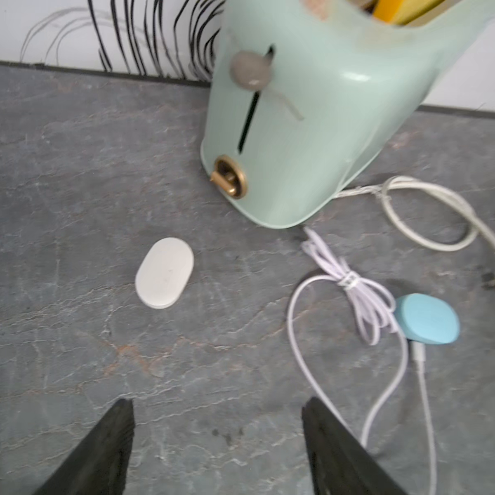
What's the left-right, up-down, front-back correction to get the jaws on the toaster seen at x=316, y=128?
right by 6.1 cm, then up by 7.3 cm, then forward by 12.2 cm
What's the left-right separation from the fingertips to the white case seen at x=164, y=272?
left by 4.5 cm
how far forward along the tool axis is the white case seen at x=164, y=272 relative to the finger tips
approx. 14.0 cm
